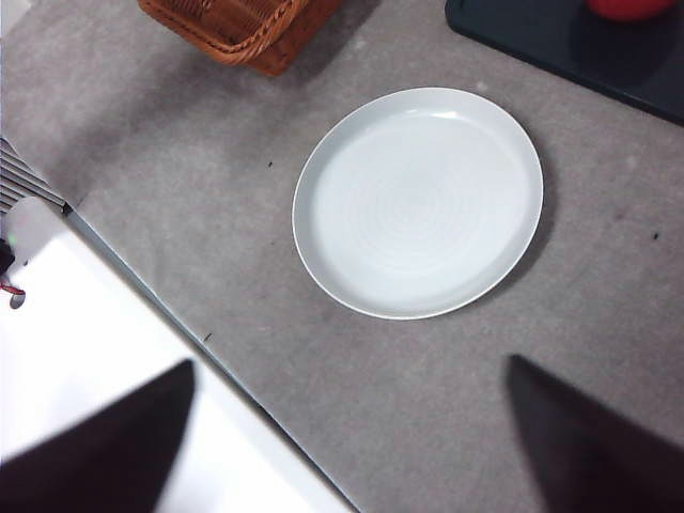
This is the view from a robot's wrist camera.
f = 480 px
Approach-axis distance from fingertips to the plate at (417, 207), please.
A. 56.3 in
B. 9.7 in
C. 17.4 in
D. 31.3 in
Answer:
B. 9.7 in
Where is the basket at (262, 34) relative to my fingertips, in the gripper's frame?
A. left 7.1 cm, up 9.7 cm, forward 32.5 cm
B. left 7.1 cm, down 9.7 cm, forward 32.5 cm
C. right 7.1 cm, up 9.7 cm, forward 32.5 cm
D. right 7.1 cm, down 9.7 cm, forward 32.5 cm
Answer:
A. left 7.1 cm, up 9.7 cm, forward 32.5 cm
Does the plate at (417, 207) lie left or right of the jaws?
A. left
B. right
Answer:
B. right
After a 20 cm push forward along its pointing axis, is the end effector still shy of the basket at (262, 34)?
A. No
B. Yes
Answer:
B. Yes
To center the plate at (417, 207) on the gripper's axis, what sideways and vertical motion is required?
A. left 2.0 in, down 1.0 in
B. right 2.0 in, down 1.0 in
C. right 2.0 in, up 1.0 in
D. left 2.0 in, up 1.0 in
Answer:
B. right 2.0 in, down 1.0 in
